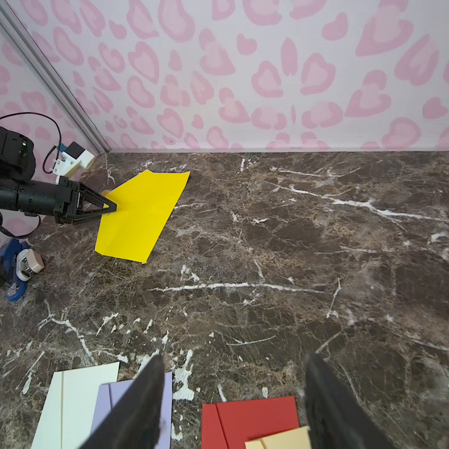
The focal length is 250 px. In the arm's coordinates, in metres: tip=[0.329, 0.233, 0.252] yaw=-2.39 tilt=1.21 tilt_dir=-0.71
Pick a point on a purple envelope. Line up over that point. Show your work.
Purple envelope: at (112, 391)
Spot straight below the gripper: (296, 433)
Gap right in the image ≈ -0.239 m
Gap up in the image ≈ 0.046 m
Image right, in the arm's axes = (cos(yaw), sin(yaw)) = (cos(-2.39), sin(-2.39)) = (-0.731, -0.683)
Image up, in the arm's axes = (-sin(yaw), cos(yaw)) = (0.683, -0.731)
Move = gap right * image right + gap up * image up = -0.239 * (-0.731, -0.683) + 0.046 * (0.683, -0.731) = (0.206, 0.130) m
Goal = tip + move = (0.329, 0.233) + (0.206, 0.130) = (0.535, 0.363) m
Distance to move = sqrt(0.206^2 + 0.130^2) = 0.244 m
Lined up already (within 0.02 m)? 0.244 >= 0.02, so no
